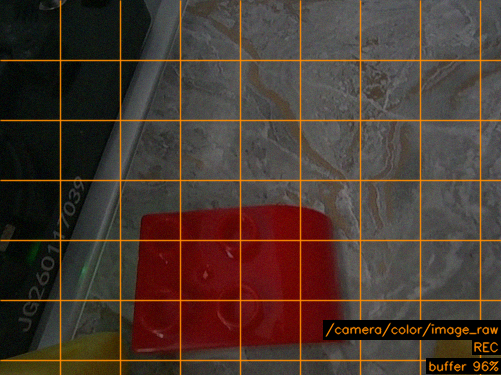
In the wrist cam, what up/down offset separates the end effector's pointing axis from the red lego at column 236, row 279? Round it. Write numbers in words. two centimetres up
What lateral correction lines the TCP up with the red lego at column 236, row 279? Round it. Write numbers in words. one centimetre to the left
